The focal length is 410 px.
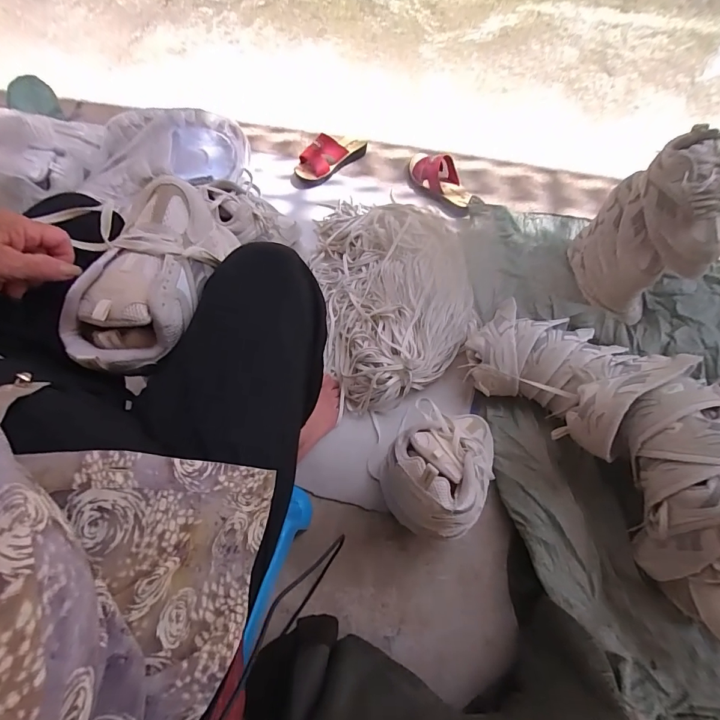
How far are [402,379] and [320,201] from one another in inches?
20.97

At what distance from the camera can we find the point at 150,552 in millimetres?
237

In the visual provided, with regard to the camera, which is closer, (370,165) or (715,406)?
(715,406)

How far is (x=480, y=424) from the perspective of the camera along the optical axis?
0.62 metres

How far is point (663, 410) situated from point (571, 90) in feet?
3.96

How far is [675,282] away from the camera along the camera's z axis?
2.988ft

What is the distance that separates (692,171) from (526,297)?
329 mm

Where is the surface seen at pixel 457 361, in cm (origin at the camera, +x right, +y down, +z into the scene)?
(19.5, 0.3, 81.9)

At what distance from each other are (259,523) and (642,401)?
0.56 m

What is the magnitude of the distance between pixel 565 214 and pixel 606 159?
0.63 m

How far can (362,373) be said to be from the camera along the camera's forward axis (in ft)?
2.45

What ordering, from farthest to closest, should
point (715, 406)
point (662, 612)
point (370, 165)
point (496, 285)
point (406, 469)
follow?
1. point (370, 165)
2. point (496, 285)
3. point (662, 612)
4. point (715, 406)
5. point (406, 469)

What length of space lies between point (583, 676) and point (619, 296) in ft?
2.23

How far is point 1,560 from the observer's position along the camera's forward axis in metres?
0.14

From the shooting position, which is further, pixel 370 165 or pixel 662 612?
pixel 370 165

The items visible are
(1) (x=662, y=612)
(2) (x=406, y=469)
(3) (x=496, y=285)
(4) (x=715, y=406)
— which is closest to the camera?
(2) (x=406, y=469)

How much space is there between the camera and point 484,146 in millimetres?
1543

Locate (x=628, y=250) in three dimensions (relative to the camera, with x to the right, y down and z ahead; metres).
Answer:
(0.531, -0.217, 0.808)

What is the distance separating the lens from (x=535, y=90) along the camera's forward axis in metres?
1.31

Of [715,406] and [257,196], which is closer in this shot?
[715,406]

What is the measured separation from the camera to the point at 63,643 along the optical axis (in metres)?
0.15

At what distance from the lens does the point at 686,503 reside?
0.55 metres

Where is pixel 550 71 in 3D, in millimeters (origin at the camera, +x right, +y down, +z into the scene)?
(631, -957, 1354)
